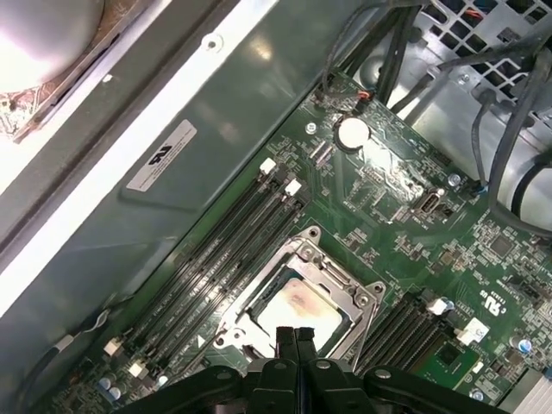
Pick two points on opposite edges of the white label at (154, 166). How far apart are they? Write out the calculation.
True span ≈ 3.0 cm
Opposite edges: (135, 189), (191, 124)
Span in pixels = sqrt((191 - 135)^2 + (189 - 124)^2) = 86 px
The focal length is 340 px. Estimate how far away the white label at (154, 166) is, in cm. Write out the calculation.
Distance from the camera = focal length * true span / span in pixels = 340 * 3.0 / 86 = 11.9 cm
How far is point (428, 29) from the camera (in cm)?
23.4
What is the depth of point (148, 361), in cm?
21.3
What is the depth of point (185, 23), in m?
0.079
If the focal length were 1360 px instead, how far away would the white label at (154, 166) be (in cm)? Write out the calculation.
Distance from the camera = focal length * true span / span in pixels = 1360 * 3.0 / 86 = 47.4 cm
